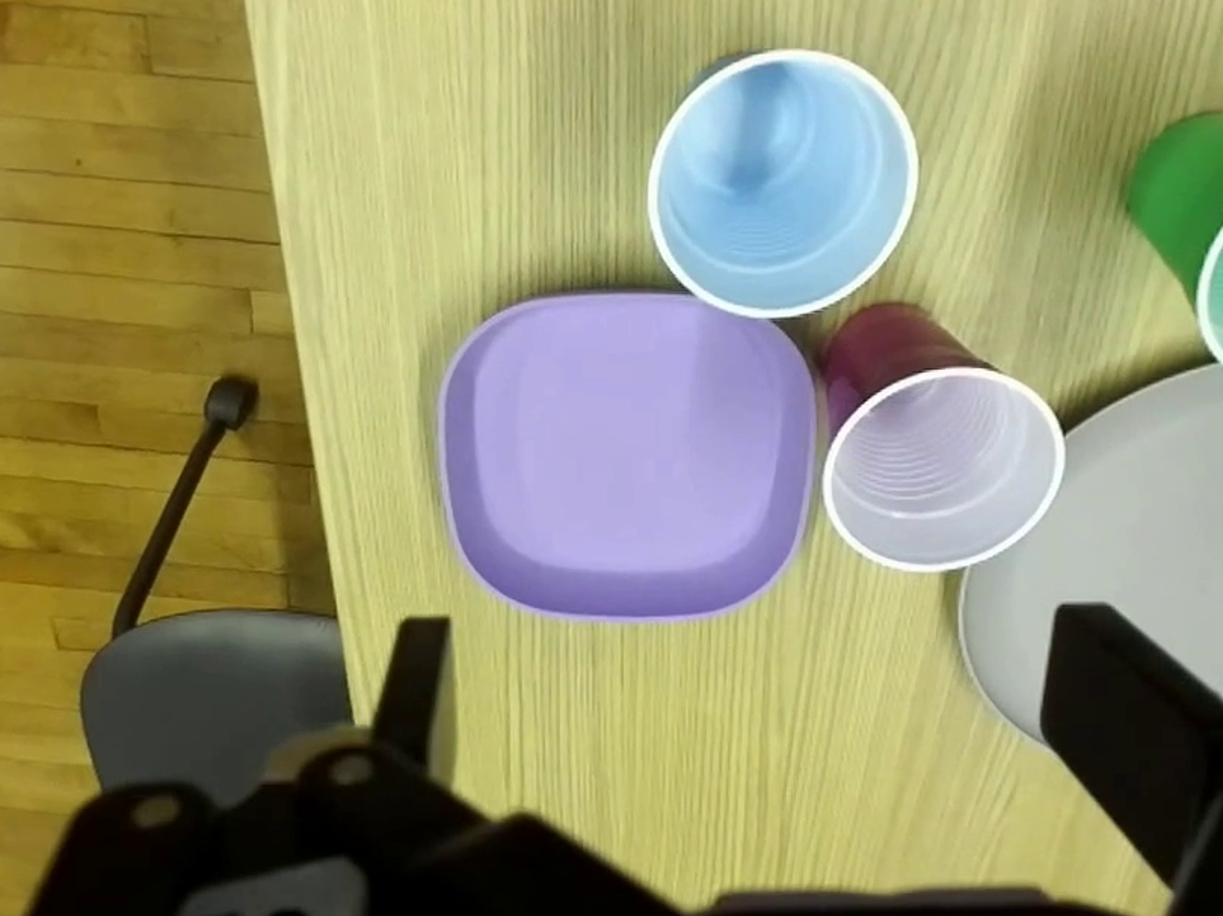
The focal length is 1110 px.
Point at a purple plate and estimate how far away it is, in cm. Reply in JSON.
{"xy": [625, 397], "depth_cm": 55.8}
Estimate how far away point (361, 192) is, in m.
0.52
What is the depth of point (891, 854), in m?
0.70
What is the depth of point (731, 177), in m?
0.51
